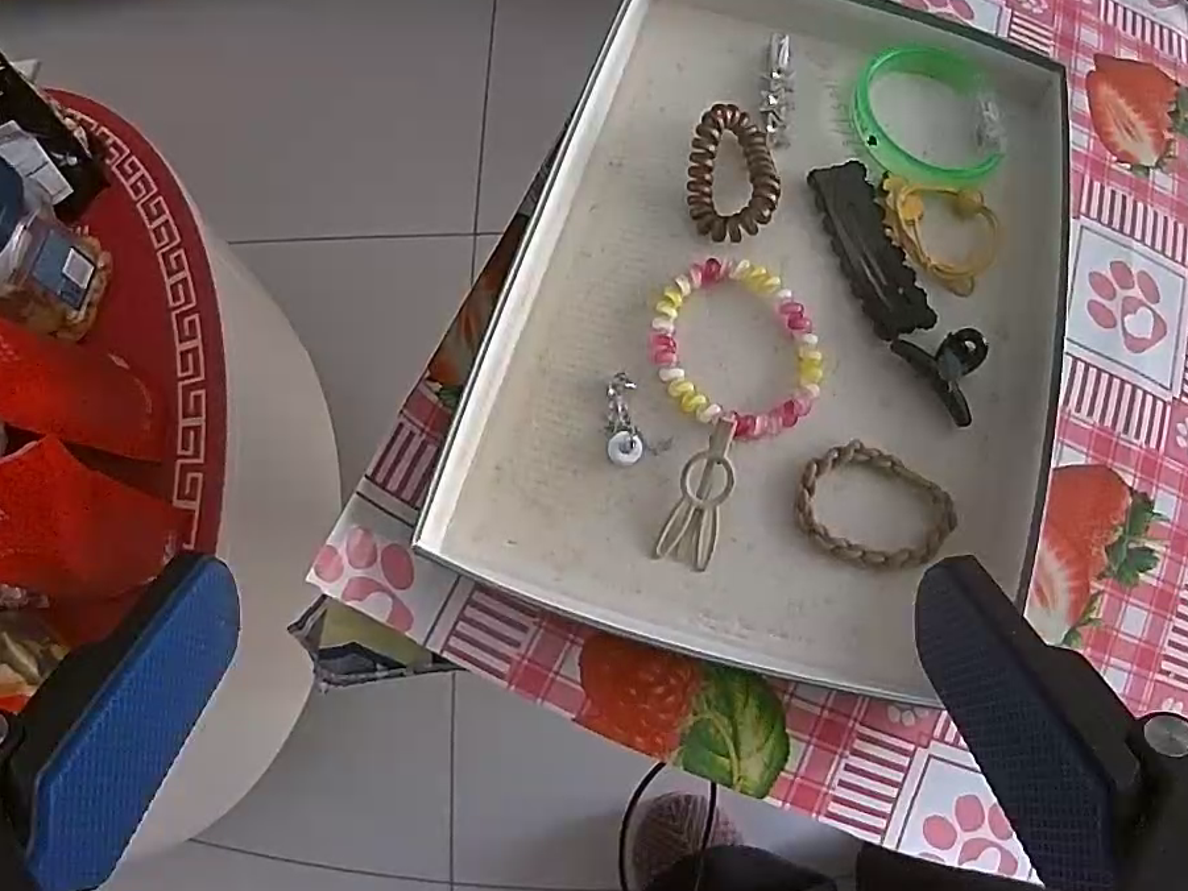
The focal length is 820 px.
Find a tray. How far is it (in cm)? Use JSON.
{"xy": [532, 509], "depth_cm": 29.3}
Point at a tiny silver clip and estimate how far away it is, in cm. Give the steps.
Pixel: (707, 480)
Opposite edges: (680, 559), (727, 415)
Apparent size = √((727 − 680)² + (559 − 415)²) = 151 px
Real size ≈ 5.5 cm
Depth = focal length × real size / apparent size = 820 × 5.5 / 151 = 29.9 cm
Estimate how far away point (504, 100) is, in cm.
101.8
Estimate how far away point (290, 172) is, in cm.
100.6
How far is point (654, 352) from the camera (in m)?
0.30
